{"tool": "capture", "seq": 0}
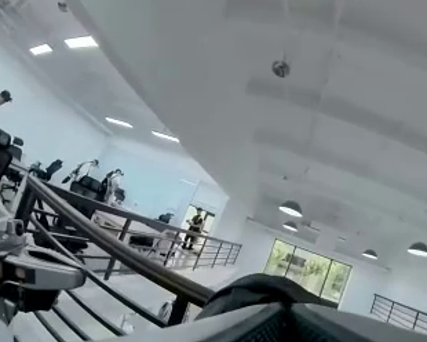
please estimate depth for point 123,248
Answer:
3.3 ft.
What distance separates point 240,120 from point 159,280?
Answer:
12.8 ft.
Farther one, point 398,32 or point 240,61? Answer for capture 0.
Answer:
Point 240,61.
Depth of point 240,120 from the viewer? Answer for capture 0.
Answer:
14.4 ft.
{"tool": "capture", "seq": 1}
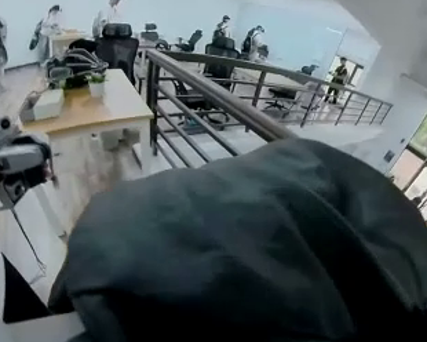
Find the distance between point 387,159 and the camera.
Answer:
19.5 ft.
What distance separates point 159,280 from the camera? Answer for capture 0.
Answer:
2.9 ft.
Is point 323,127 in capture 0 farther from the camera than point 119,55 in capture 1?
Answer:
Yes.
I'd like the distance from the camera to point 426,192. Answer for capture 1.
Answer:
16.5 ft.
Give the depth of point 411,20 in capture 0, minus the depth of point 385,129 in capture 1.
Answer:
-15.0 ft.
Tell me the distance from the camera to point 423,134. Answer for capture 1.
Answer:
15.7 ft.
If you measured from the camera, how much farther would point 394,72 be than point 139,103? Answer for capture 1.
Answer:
9.1 ft.
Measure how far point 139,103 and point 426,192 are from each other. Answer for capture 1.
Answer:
29.5 ft.
